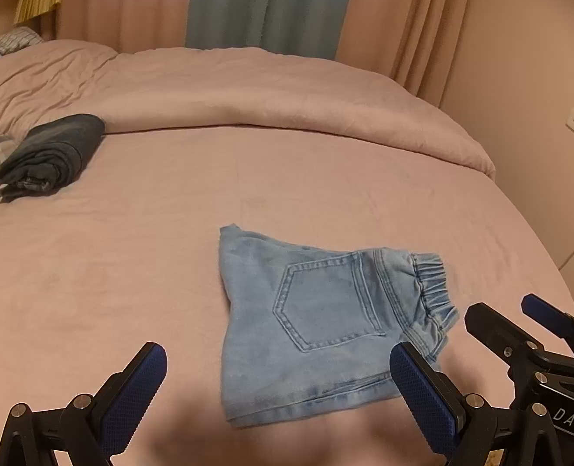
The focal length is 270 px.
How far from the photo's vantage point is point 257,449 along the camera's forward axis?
0.169 m

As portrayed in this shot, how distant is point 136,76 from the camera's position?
2.379 feet

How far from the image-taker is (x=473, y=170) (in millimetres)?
728

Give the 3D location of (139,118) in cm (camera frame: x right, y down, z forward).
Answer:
(-32.8, -26.9, 51.2)

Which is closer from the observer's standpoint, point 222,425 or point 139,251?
point 222,425

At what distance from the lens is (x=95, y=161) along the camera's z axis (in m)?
0.416

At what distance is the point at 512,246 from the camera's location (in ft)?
1.461

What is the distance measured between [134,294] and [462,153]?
925mm

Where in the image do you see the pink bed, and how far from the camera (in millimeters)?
[151,246], 302 millimeters

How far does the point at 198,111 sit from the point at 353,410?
0.614 metres

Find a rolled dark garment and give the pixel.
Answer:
[51,155]

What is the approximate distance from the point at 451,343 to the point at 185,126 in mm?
636

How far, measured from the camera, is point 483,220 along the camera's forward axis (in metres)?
0.493

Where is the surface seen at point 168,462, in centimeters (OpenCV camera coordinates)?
(-9.7, 18.2, 14.5)

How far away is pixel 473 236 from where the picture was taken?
0.433 m

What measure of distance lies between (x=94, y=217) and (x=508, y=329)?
44.3cm

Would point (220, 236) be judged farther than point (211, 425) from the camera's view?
Yes

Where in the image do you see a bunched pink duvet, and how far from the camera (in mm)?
(238, 90), 582 mm

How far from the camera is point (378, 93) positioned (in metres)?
0.839

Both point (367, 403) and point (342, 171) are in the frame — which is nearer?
point (367, 403)
